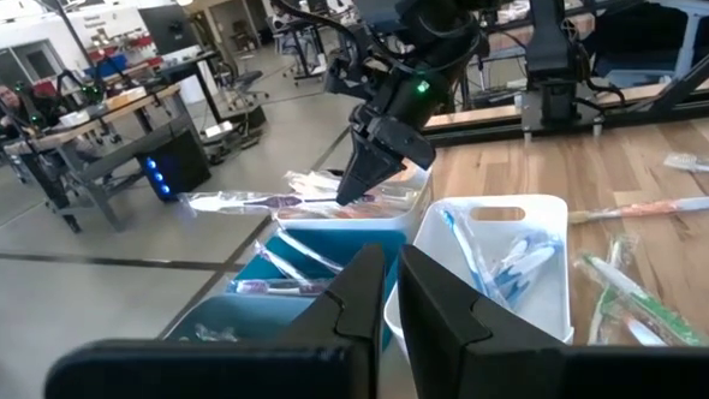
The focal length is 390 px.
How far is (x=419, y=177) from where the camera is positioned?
1.755 feet

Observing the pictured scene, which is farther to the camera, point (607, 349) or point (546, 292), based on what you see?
point (546, 292)

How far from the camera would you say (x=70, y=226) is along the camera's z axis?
3568 millimetres

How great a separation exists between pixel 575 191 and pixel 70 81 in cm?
381.8

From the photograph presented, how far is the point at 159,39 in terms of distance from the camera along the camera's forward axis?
11.739 feet

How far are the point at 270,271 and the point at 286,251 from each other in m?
0.032

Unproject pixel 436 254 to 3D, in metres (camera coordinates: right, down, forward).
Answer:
(0.091, 0.061, 0.430)

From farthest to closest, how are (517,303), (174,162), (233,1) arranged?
(233,1), (174,162), (517,303)

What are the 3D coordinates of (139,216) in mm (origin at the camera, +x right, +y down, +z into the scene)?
(-1860, 152, 3359)

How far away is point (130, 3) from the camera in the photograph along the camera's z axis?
471.2 centimetres

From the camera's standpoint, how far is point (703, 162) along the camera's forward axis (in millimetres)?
491

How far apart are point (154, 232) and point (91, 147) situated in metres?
1.005

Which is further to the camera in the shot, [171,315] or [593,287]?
[171,315]

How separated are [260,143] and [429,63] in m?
4.072

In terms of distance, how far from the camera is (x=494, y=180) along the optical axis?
606 mm

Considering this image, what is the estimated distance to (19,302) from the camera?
259.0 cm

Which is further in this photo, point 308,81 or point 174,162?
point 308,81

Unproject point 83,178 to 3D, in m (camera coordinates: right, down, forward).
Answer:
(-2.118, -0.164, 3.017)

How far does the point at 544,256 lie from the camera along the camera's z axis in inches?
15.07

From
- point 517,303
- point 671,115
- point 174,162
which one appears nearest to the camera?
point 517,303

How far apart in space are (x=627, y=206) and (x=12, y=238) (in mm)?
4850

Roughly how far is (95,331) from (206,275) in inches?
24.48

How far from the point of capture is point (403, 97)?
1.172ft
